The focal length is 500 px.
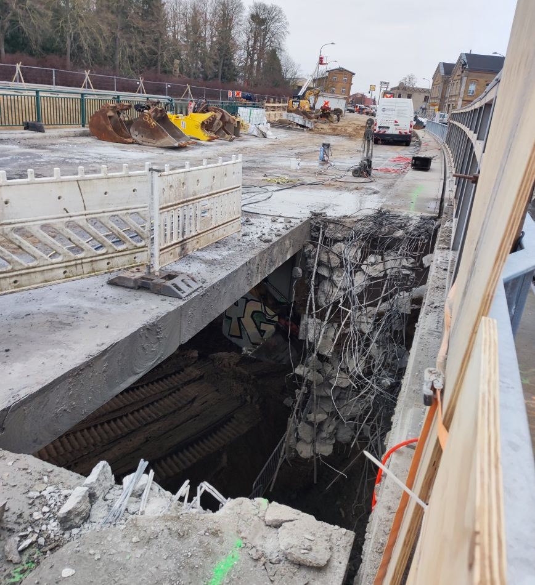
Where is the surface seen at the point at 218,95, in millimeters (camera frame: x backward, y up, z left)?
(-45156, 17891, 4438)

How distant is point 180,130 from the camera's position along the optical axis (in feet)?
65.2

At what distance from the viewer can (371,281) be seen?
29.6 ft

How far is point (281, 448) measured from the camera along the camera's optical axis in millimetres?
10125

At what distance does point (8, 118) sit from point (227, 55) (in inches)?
1959

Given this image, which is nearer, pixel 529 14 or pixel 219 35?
pixel 529 14

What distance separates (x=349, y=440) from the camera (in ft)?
32.8

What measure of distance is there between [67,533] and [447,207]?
8.71 m

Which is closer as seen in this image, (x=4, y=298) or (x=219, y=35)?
(x=4, y=298)

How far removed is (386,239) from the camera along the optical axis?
9047 millimetres

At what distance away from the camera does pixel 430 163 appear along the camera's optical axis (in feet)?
56.1

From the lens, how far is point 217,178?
644 cm

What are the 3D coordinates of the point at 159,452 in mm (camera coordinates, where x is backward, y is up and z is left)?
(-9188, -2947, 1982)

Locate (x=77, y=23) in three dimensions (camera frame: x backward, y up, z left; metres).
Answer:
(-41.19, 22.23, 15.66)

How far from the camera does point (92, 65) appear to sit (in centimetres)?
4372

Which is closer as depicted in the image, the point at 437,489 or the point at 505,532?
the point at 505,532

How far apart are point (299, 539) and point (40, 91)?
21821 mm

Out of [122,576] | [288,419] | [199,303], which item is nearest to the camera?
[122,576]

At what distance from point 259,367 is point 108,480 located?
29.0 ft

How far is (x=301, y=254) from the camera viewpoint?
9.77 meters

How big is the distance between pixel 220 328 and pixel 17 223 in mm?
9474

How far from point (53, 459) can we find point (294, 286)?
5308 mm

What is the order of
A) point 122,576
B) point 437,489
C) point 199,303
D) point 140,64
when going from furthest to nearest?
1. point 140,64
2. point 199,303
3. point 122,576
4. point 437,489
